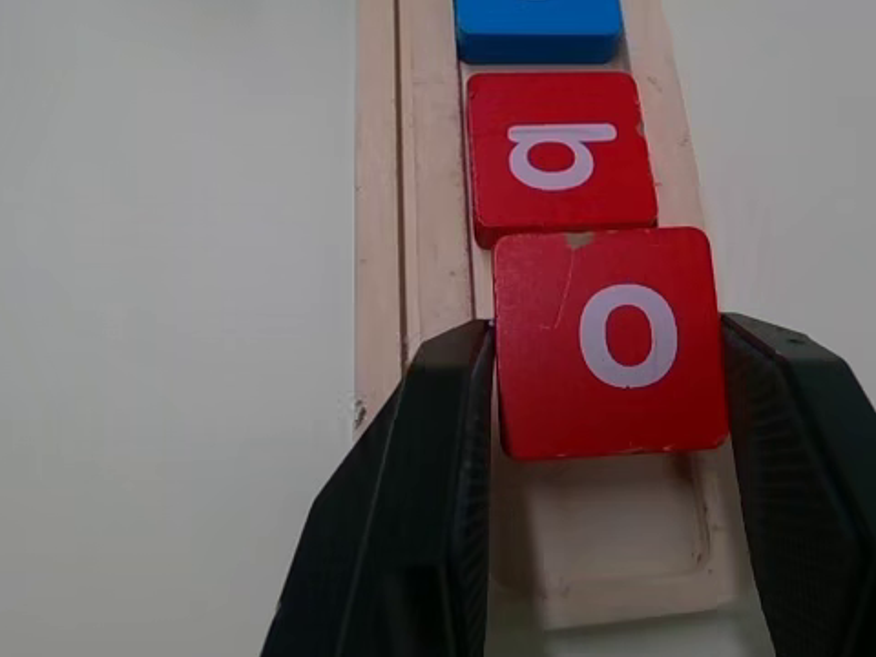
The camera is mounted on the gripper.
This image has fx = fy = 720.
The span of the red block at pixel (608, 320) from edge to edge is 1.2in.
The depth at the red block at pixel (608, 320) is 3.8in.
